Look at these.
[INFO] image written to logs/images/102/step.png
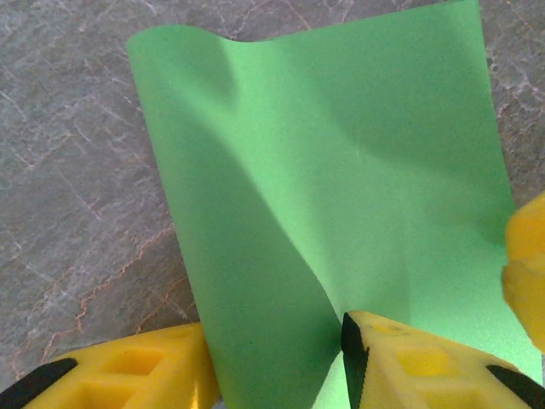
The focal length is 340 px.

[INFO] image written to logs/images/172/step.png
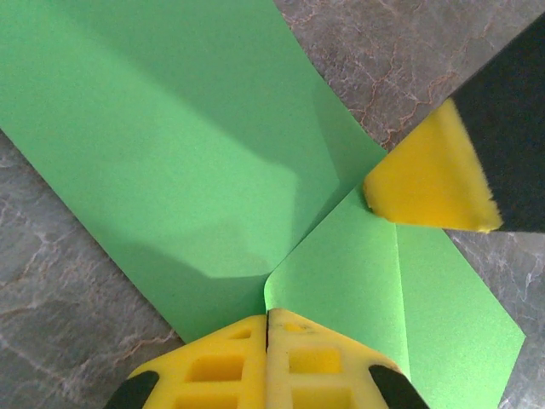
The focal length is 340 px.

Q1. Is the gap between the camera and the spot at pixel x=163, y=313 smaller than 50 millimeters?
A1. no

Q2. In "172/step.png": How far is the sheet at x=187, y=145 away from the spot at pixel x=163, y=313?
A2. around 48 millimeters

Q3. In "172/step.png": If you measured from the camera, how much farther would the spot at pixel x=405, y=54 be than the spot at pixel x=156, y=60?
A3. around 51 millimeters

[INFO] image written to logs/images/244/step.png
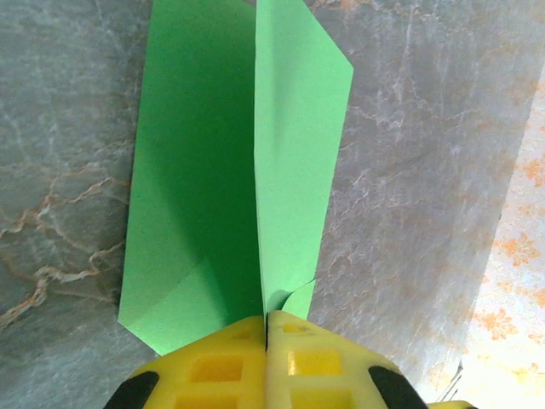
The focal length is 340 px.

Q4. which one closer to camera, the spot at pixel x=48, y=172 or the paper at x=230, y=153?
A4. the spot at pixel x=48, y=172

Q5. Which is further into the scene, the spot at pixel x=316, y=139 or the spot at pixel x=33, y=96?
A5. the spot at pixel x=316, y=139

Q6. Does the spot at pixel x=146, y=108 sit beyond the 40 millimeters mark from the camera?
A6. yes

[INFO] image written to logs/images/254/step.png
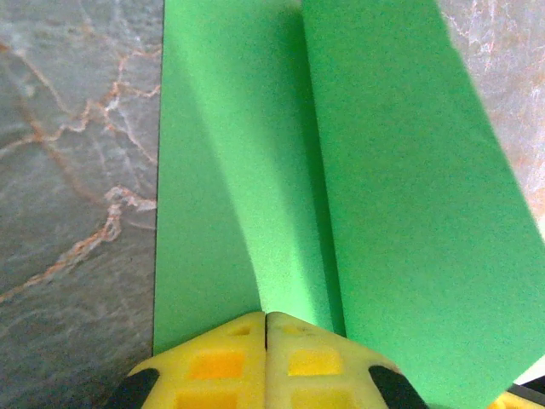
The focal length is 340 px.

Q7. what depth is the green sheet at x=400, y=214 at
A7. around 73 millimeters

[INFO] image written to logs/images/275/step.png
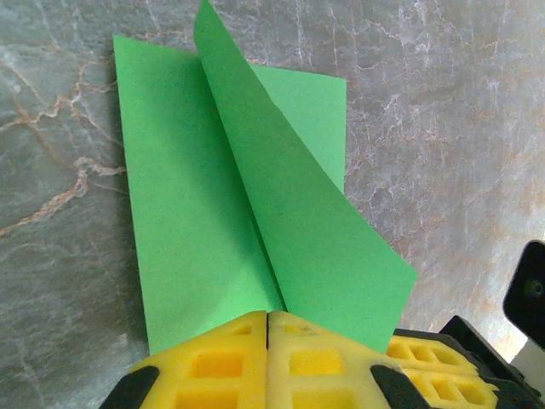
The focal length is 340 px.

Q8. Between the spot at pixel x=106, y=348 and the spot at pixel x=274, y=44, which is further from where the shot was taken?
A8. the spot at pixel x=274, y=44

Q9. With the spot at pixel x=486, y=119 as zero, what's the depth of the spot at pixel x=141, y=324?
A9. around -179 millimeters

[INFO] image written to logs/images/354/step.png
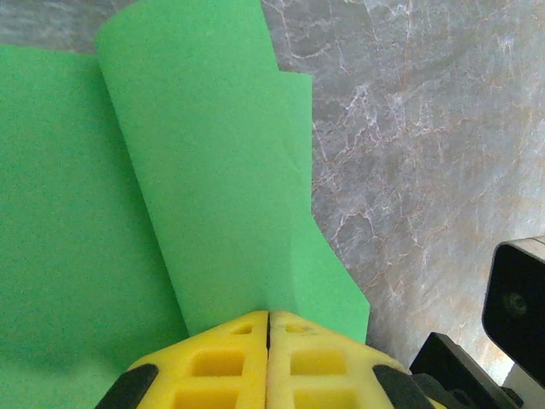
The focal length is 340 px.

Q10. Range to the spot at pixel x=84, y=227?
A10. around 66 millimeters

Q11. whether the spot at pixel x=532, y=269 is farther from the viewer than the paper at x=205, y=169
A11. yes

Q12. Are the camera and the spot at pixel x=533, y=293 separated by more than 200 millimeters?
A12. no

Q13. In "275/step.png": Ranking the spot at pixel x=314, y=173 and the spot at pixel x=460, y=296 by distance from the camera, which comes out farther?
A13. the spot at pixel x=460, y=296

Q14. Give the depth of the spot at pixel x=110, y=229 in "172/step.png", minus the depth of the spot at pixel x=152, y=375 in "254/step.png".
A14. 25 millimeters

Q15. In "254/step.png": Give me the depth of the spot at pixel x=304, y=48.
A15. around 83 millimeters

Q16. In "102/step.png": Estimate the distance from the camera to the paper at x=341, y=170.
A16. around 87 millimeters

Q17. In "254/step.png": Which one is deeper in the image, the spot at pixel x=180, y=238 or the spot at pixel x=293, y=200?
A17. the spot at pixel x=293, y=200

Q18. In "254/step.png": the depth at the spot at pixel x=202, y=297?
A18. around 76 millimeters

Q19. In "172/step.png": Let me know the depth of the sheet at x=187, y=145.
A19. around 100 millimeters

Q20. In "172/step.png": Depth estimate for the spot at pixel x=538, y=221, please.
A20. around 76 millimeters

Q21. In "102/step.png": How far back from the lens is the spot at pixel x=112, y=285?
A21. around 86 millimeters

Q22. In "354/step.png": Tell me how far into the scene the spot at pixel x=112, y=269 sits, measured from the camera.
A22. around 71 millimeters

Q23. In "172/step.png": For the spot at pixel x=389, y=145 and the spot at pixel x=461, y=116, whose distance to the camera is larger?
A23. the spot at pixel x=389, y=145

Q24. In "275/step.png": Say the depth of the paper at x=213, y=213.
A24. around 104 millimeters

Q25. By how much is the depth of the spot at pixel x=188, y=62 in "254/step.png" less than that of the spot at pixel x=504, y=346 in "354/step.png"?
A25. 63 millimeters

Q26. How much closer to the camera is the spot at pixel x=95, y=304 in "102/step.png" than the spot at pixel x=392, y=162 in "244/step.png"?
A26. 121 millimeters

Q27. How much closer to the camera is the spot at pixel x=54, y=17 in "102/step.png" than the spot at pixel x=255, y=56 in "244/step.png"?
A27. 28 millimeters

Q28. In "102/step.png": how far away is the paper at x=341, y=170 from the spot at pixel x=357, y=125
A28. around 12 millimeters

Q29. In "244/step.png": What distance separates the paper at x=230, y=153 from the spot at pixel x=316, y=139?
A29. around 49 millimeters

